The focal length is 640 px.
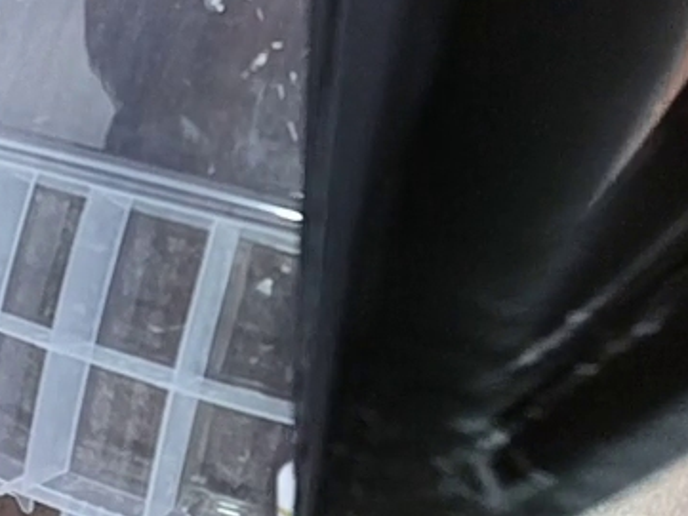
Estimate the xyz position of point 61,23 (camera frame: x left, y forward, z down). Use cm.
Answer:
(6.9, 13.8, -5.6)

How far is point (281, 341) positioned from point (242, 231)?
0.94 inches

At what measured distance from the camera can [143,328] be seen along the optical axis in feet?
0.424

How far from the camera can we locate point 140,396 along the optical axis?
128 millimetres

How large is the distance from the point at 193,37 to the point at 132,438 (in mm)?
89

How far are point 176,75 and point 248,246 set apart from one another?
42 millimetres

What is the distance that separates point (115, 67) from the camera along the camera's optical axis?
13.6 centimetres

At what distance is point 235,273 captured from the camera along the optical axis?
130 millimetres

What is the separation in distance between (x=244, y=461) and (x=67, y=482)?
1.61 inches

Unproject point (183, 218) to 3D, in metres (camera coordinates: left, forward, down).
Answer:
(0.034, 0.132, -0.008)

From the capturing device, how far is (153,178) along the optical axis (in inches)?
5.22

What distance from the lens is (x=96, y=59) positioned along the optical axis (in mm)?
136

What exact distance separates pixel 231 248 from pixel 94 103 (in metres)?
0.047

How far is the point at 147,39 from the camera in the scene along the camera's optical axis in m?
0.136

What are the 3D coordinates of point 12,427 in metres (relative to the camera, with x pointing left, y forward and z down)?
(0.074, 0.128, 0.038)

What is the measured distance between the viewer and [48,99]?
13.6cm

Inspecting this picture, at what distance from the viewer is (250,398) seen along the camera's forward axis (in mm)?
127
